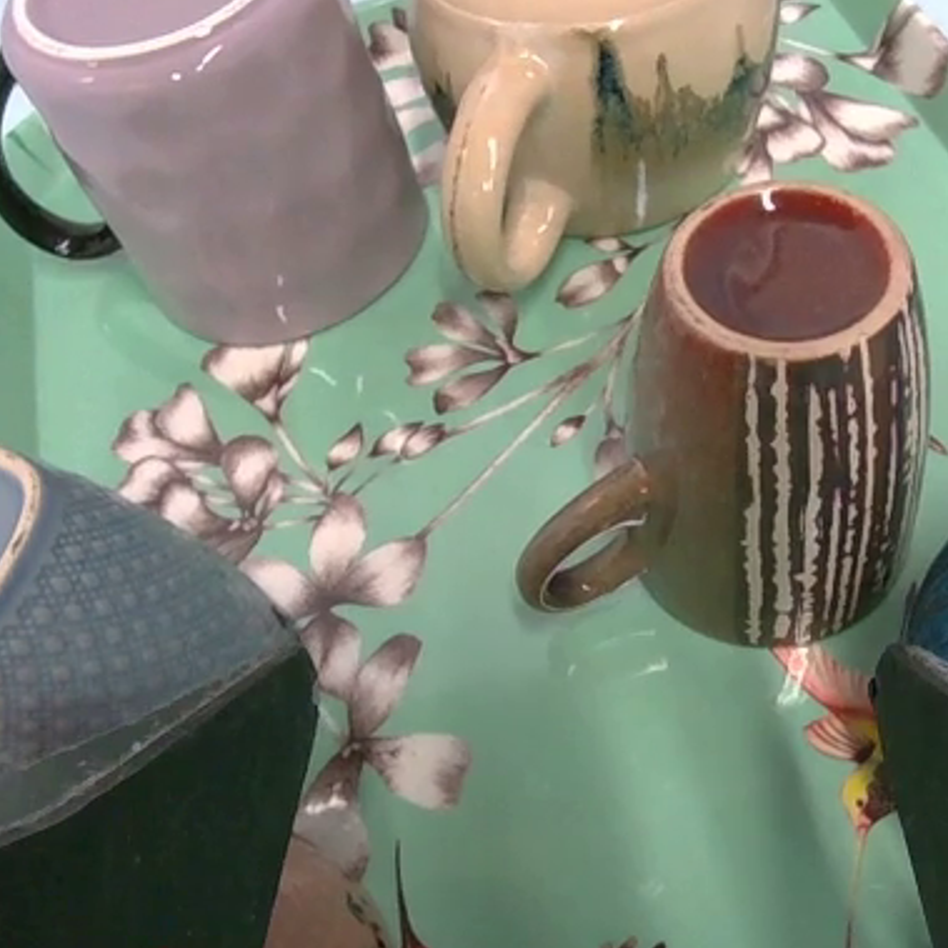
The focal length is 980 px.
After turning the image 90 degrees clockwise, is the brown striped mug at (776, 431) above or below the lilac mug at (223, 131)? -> below
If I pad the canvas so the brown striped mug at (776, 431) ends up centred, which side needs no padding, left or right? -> left
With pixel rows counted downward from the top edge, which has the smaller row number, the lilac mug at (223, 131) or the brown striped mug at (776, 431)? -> the lilac mug
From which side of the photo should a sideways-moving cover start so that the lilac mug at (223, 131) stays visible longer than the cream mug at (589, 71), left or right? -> right
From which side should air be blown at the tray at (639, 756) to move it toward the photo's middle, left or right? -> right
